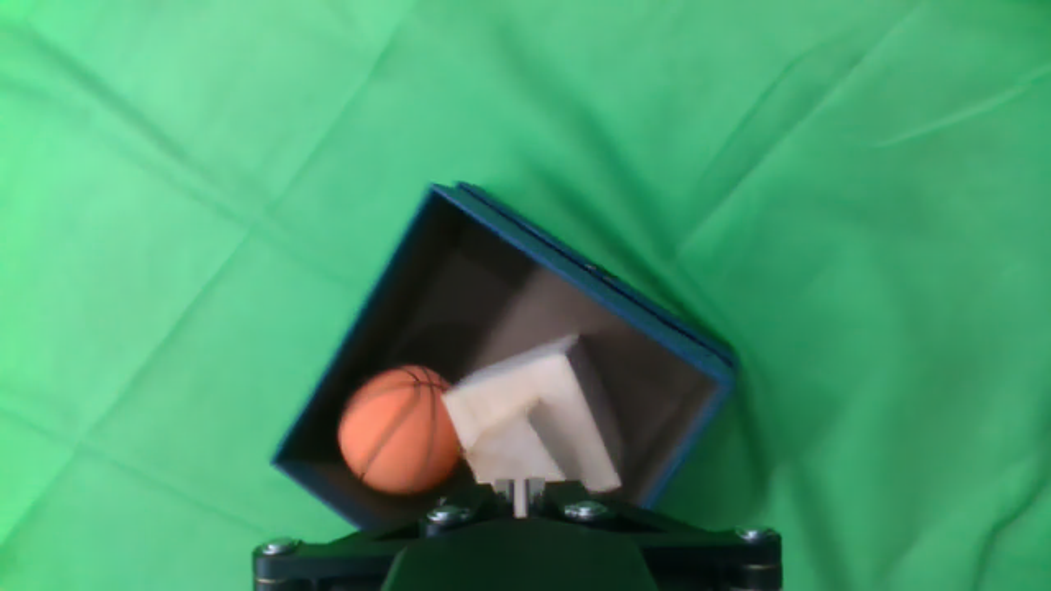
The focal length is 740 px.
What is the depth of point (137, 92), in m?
0.407
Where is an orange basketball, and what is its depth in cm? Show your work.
Pixel: (399, 444)
Opposite edges: (387, 371), (407, 492)
Apparent size = sqrt((407 - 387)^2 + (492 - 371)^2) = 123 px
Actual size: about 5.6 cm
Depth = focal length * actual size / apparent size = 740 * 5.6 / 123 = 33.7 cm
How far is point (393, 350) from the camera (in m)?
0.386
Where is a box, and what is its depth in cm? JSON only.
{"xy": [486, 289], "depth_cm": 37.7}
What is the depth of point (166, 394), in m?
0.417
